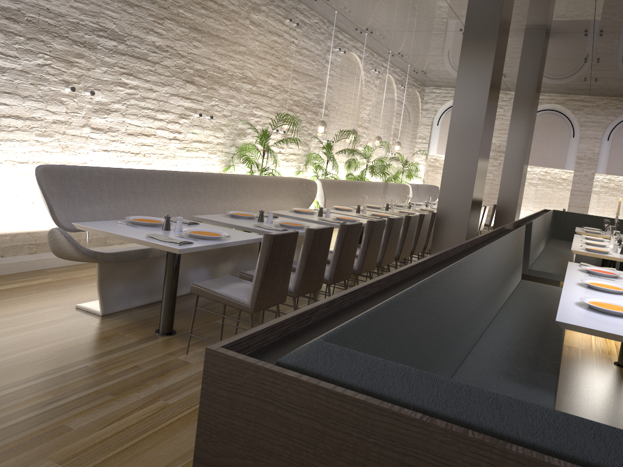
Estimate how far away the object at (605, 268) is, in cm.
467.4
